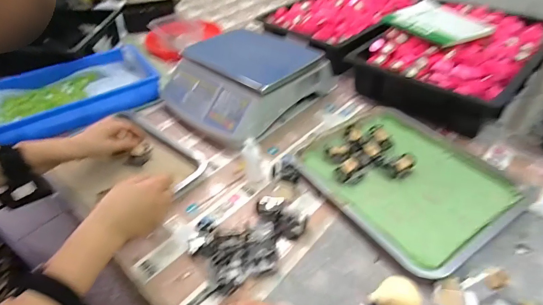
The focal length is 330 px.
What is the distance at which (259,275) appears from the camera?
0.437 metres

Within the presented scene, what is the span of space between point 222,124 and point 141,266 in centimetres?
29.5

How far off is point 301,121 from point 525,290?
1.529ft

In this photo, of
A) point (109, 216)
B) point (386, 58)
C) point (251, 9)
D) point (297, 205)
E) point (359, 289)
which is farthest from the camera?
point (251, 9)

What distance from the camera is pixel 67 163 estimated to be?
588 millimetres

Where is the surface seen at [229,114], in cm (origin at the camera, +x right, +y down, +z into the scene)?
(-8.1, -7.3, 64.0)

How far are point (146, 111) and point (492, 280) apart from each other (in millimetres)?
724

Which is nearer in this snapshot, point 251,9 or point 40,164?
point 40,164

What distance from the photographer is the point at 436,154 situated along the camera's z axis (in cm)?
59.8

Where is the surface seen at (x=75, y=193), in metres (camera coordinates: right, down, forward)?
(-0.372, 0.077, 0.626)

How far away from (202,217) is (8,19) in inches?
13.73

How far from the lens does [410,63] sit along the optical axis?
2.230ft

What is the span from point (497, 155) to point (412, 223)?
240 millimetres

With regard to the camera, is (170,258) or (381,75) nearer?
(170,258)

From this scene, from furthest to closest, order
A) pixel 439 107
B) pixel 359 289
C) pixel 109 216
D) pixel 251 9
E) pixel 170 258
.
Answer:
pixel 251 9 → pixel 439 107 → pixel 170 258 → pixel 359 289 → pixel 109 216

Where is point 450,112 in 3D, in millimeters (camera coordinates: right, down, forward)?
(348, -77, 640)

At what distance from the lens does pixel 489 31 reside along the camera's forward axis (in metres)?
0.686

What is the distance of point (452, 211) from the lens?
505 millimetres

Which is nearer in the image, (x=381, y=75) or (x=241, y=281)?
(x=241, y=281)

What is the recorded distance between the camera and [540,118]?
2.127 ft

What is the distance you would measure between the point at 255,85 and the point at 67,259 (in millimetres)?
404

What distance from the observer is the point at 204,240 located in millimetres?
470

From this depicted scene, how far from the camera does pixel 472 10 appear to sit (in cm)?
83.2
